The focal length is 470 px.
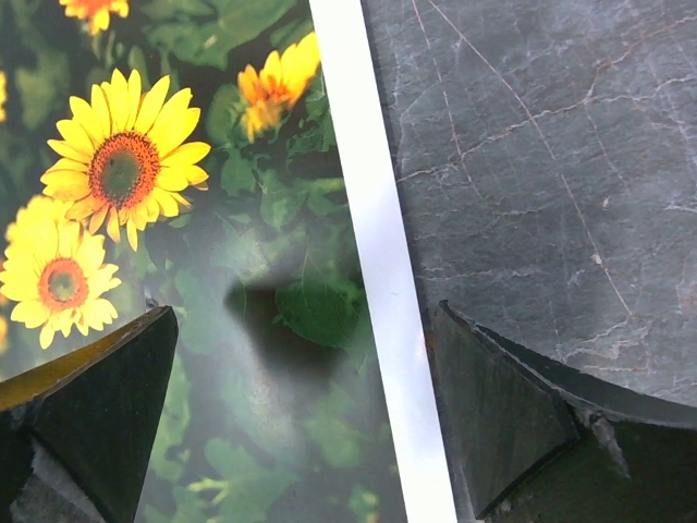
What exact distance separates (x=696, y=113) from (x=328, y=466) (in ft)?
0.510

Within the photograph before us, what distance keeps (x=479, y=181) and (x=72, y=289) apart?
0.162 metres

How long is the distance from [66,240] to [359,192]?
12.3 centimetres

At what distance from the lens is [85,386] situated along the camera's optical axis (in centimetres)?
8.4

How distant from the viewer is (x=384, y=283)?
15.8 centimetres

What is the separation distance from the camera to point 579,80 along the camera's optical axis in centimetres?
14.2

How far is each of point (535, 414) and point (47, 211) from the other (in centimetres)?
19.2

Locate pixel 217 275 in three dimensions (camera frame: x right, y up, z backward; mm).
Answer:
(-49, -5, -171)

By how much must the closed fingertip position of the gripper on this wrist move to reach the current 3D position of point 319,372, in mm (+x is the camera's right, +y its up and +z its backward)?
(4, -22, -17)

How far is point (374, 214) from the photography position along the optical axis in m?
0.157

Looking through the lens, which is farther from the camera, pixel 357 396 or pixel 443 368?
pixel 357 396

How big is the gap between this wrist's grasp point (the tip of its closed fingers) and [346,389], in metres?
0.034

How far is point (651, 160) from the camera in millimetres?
140

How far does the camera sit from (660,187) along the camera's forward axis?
0.459 feet

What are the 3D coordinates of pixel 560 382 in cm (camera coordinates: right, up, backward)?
(3.8, -2.2, -8.7)

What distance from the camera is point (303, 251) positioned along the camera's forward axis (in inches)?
6.42

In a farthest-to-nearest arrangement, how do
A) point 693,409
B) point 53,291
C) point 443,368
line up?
1. point 53,291
2. point 443,368
3. point 693,409

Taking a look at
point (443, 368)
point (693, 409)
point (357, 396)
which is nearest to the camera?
point (693, 409)

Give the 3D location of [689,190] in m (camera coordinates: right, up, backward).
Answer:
(0.094, 0.020, -0.138)

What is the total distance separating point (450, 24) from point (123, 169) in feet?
0.417

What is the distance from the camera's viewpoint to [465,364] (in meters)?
0.120

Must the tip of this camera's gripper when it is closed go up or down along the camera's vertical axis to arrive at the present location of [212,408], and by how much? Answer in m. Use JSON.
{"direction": "down", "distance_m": 0.039}

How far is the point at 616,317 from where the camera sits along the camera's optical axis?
0.476ft

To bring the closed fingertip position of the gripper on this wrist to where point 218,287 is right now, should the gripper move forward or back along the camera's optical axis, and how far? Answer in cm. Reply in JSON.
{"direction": "forward", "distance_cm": 2.2}

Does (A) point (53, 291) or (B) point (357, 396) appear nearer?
(B) point (357, 396)

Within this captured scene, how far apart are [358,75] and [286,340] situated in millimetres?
93
